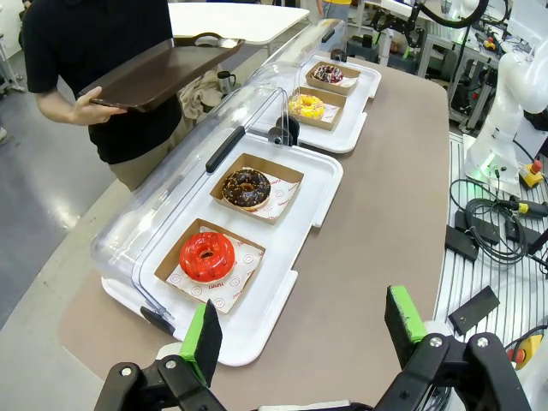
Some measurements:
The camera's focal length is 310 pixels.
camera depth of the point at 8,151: 2.063 meters
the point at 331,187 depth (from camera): 0.599 meters
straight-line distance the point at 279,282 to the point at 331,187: 0.221 meters
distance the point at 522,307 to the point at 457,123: 2.189 meters
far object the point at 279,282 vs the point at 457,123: the point at 457,123
